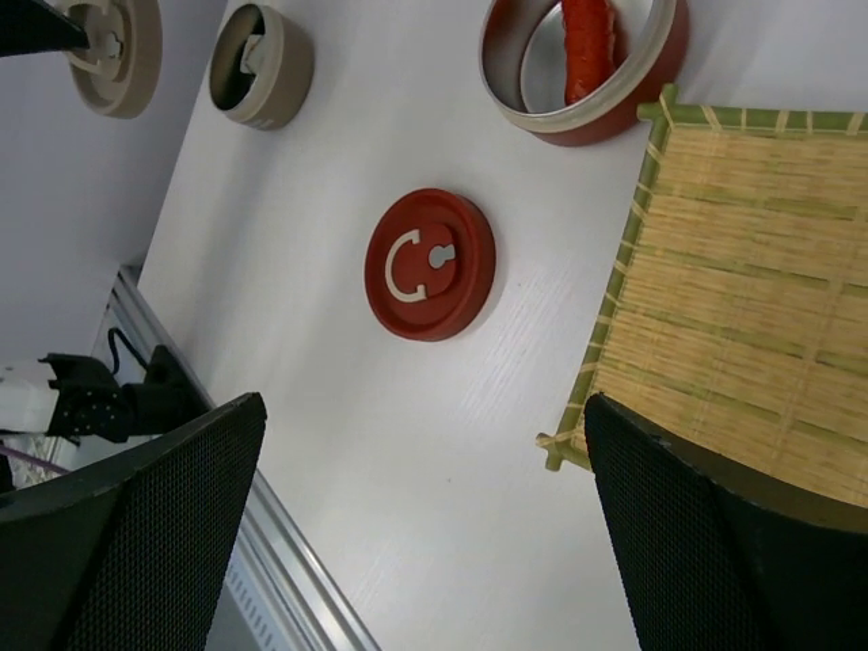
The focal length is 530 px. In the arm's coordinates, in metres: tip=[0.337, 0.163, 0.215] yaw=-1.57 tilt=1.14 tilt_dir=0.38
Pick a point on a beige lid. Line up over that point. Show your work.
Beige lid: pixel (115, 73)
Where the gripper would land: (641, 401)
Gap right in the image ≈ -0.333 m
Gap up in the image ≈ 0.250 m
Image right, in the arm's axes = (cos(yaw), sin(yaw)) = (cos(-1.57), sin(-1.57)) = (0.001, -1.000)
Image up, in the arm's axes = (-sin(yaw), cos(yaw)) = (1.000, 0.001)
Move = gap right · image right + gap up · image up = -0.333 · (0.001, -1.000) + 0.250 · (1.000, 0.001) = (0.250, 0.333) m
Target = tip + move = (0.337, 0.163) + (0.250, 0.333) = (0.587, 0.496) m
Distance to move = √(0.250² + 0.333²) = 0.416 m
Lined up before the move (within 0.02 m)? 0.416 ≥ 0.02, so no
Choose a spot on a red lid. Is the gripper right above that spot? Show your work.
Red lid: pixel (429, 263)
Where the gripper would land: (641, 401)
Gap right in the image ≈ -0.146 m
Gap up in the image ≈ 0.101 m
Image right, in the arm's axes = (cos(yaw), sin(yaw)) = (cos(-1.57), sin(-1.57)) = (0.001, -1.000)
Image up, in the arm's axes = (-sin(yaw), cos(yaw)) = (1.000, 0.001)
Move = gap right · image right + gap up · image up = -0.146 · (0.001, -1.000) + 0.101 · (1.000, 0.001) = (0.101, 0.146) m
Target = tip + move = (0.337, 0.163) + (0.101, 0.146) = (0.438, 0.309) m
Distance to move = √(0.101² + 0.146²) = 0.178 m
Lined up (within 0.02 m)? 0.178 ≥ 0.02, so no
